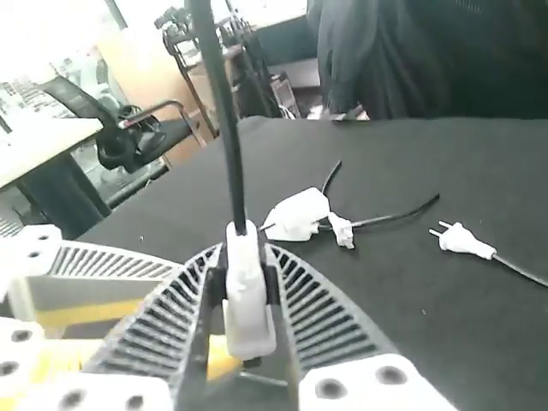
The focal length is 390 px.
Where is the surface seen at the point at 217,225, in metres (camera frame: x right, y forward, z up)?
(-0.080, 0.474, -0.024)

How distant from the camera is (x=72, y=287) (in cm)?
14.7

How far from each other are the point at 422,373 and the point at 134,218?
0.462 metres

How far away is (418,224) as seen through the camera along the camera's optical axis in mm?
350

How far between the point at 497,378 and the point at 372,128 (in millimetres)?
371

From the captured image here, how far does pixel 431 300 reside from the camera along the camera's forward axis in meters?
0.284

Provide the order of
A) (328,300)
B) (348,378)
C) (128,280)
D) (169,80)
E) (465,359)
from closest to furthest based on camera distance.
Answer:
(348,378)
(328,300)
(128,280)
(465,359)
(169,80)

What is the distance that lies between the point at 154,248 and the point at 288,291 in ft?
1.347

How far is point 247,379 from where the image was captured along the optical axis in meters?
0.288

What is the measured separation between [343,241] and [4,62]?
248.1cm

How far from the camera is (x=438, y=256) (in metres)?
0.314

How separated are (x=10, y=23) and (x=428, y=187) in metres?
2.561

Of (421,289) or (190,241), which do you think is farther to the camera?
(190,241)

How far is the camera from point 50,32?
2265 mm

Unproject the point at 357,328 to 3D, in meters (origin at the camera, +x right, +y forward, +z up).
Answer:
(0.018, 0.093, -0.029)

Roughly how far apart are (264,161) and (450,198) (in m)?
0.287

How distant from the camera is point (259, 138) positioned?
0.656 meters

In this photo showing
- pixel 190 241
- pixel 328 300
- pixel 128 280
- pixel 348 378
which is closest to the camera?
pixel 348 378

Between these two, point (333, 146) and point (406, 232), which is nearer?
point (406, 232)

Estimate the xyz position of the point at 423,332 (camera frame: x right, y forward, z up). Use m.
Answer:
(0.097, 0.266, -0.087)

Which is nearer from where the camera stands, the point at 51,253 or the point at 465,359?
the point at 51,253

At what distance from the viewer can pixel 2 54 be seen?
82.02 inches

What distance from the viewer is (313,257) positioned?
1.197 feet
